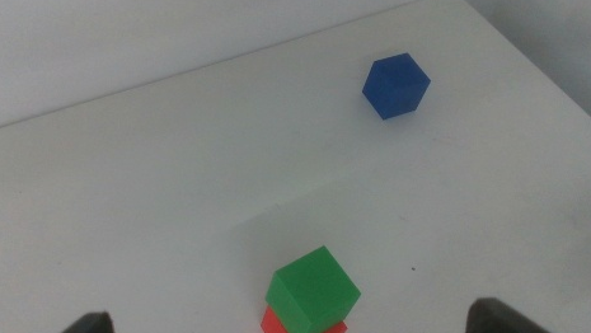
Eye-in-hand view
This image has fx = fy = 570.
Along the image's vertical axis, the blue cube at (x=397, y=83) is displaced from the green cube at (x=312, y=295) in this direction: up.
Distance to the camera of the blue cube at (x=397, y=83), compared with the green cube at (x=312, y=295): farther.
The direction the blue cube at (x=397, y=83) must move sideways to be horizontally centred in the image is left.
